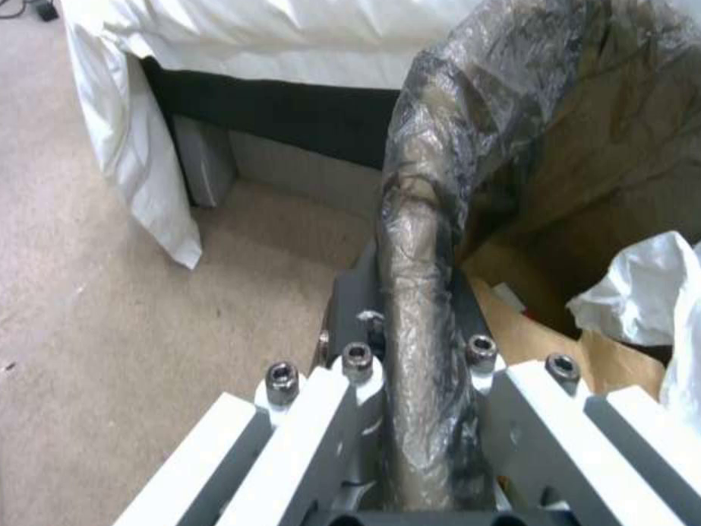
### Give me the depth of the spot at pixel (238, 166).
about 76.5 cm

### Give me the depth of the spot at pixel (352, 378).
about 9.6 cm

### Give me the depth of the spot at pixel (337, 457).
about 8.4 cm

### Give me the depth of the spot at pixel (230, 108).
about 56.1 cm

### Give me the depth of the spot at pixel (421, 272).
about 10.6 cm

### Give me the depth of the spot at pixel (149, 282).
about 63.8 cm

